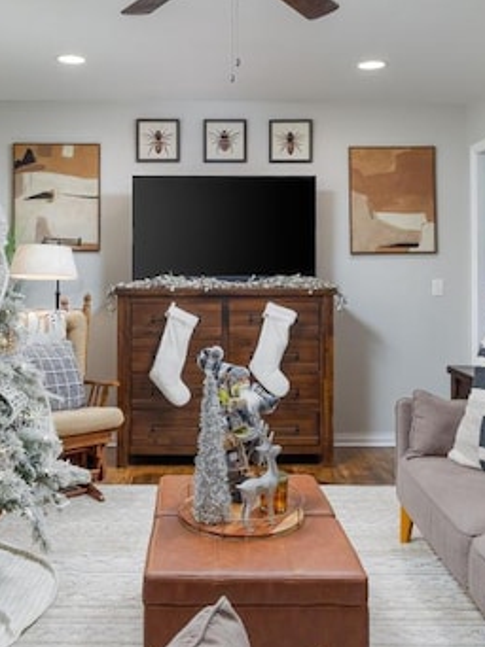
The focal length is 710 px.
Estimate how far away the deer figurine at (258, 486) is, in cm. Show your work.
Edges: (262, 443), (250, 524)
True span ≈ 26.2 cm
Span in pixels = sqrt((262 - 250)^2 + (524 - 443)^2) = 82 px
Distance = focal length * true span / span in pixels = 710 * 26.2 / 82 = 226.9 cm
